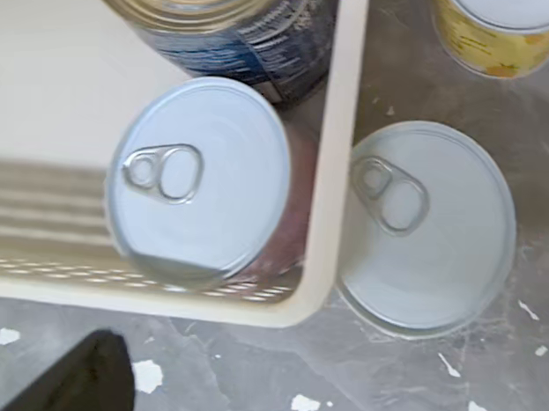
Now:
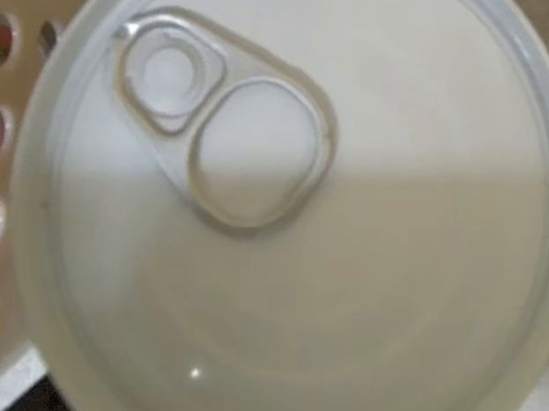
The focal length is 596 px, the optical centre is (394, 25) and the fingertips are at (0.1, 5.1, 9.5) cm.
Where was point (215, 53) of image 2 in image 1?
[389, 172]
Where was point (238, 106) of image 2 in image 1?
[396, 189]
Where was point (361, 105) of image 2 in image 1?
[438, 194]
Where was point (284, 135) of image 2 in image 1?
[411, 201]
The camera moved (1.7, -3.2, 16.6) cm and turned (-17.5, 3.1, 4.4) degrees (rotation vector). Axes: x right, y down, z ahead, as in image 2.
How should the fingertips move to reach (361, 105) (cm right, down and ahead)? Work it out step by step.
Same point in image 1: (438, 194)
Lens distortion: small, but non-square pixels can throw off triangulation
Estimated depth ≈ 8.0 cm
Right of the camera = (x − centre x) × depth / focal length = (361 − 394) × 8.0 / 596 = -0.4 cm
Down from the camera = (y − centre y) × depth / focal length = (105 − 25) × 8.0 / 596 = 1.1 cm
Offset = (right, down, depth) − fingertips = (-0.4, 1.1, 8.0) − (0.1, 5.1, 9.5) = (-0.5, -4.0, -1.5) cm
Is that point where the fingertips would close? no
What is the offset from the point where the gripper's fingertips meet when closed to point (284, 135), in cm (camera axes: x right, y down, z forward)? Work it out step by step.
Same point in image 1: (411, 201)
Lens distortion: small, but non-square pixels can throw off triangulation
Estimated depth ≈ 7.9 cm
Right of the camera = (x − centre x) × depth / focal length = (284 − 394) × 7.9 / 596 = -1.5 cm
Down from the camera = (y − centre y) × depth / focal length = (135 − 25) × 7.9 / 596 = 1.5 cm
Offset = (right, down, depth) − fingertips = (-1.5, 1.5, 7.9) − (0.1, 5.1, 9.5) = (-1.6, -3.6, -1.6) cm
Is that point where the fingertips would close? no
